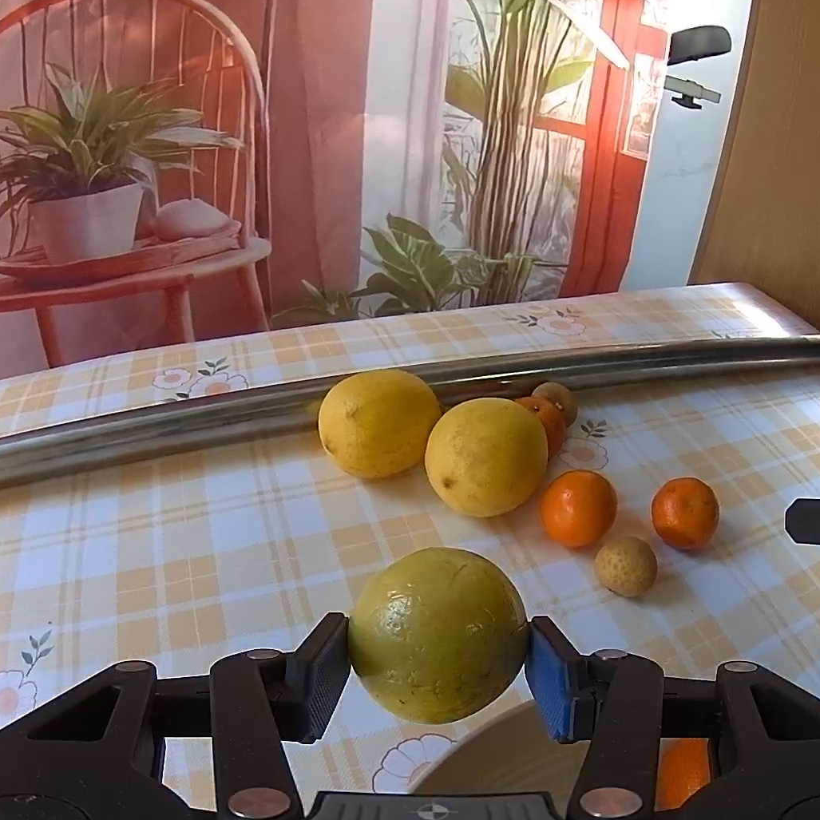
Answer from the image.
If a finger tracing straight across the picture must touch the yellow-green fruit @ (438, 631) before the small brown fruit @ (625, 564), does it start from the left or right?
left
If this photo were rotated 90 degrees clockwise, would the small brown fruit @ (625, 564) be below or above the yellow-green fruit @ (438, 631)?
below
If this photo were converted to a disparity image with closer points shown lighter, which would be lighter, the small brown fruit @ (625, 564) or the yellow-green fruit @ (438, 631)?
the yellow-green fruit
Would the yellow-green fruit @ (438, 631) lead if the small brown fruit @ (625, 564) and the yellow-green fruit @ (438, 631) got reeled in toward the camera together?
yes
